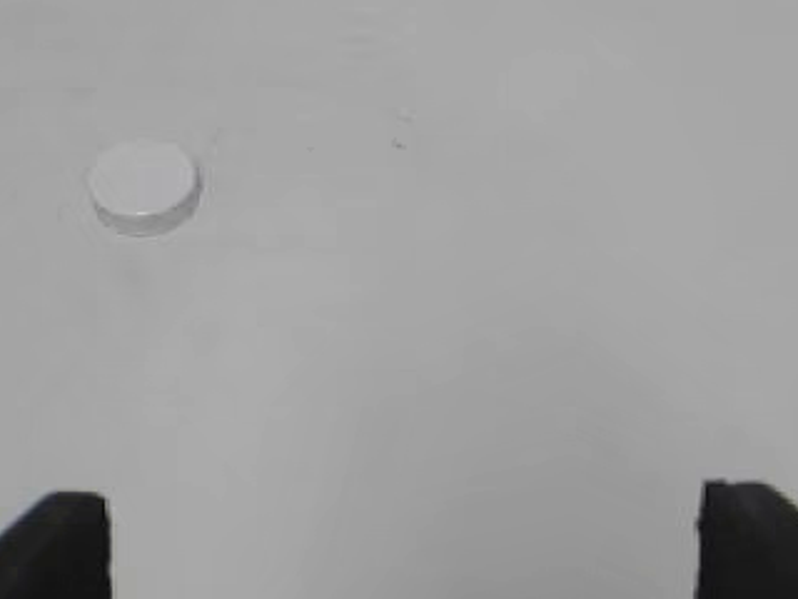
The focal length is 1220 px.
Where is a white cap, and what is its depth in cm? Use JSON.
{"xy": [143, 180], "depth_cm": 44.4}
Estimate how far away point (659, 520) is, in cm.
37.6
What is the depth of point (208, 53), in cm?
49.1
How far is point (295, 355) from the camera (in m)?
0.406
